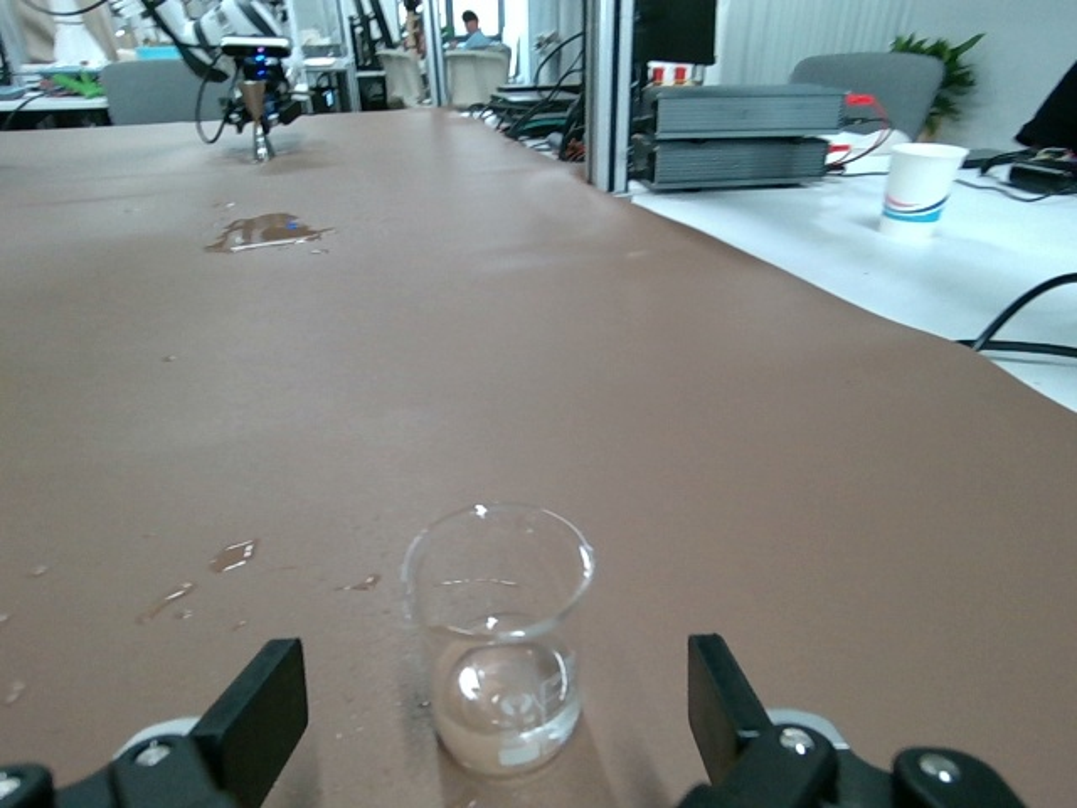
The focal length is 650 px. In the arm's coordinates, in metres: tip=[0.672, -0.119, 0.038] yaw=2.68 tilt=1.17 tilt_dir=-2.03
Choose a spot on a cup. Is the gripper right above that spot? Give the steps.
Cup: pixel (497, 660)
Spot straight below the gripper: (504, 732)
Offset right in the picture: about -0.004 m
Offset up in the picture: about 0.029 m
Picture right, in the arm's axes = (cos(yaw), sin(yaw)) = (cos(2.68), sin(2.68)) = (-0.895, 0.445)
Picture up, in the arm's axes = (-sin(yaw), cos(yaw)) = (-0.445, -0.895)
Move = offset right * picture right + offset up * picture up = -0.004 * (-0.895, 0.445) + 0.029 * (-0.445, -0.895) = (-0.009, -0.028) m
New position = tip + move = (0.672, -0.119) + (-0.009, -0.028) = (0.663, -0.147) m
Length of the move = sqrt((-0.009)^2 + (-0.028)^2) = 0.029 m
Lined up (within 0.02 m)? 0.029 >= 0.02, so no
